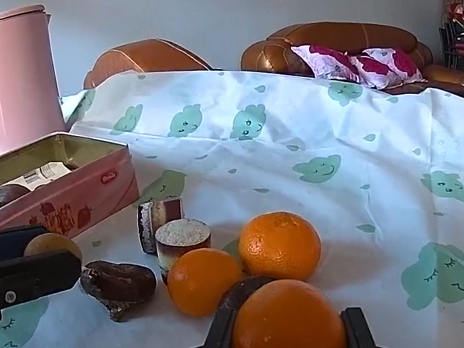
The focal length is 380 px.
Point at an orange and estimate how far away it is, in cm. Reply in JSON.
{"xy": [289, 343], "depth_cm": 9.7}
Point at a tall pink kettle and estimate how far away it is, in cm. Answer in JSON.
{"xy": [17, 94], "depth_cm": 41.4}
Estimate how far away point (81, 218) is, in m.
0.271
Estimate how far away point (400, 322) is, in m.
0.189
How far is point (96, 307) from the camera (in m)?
0.199
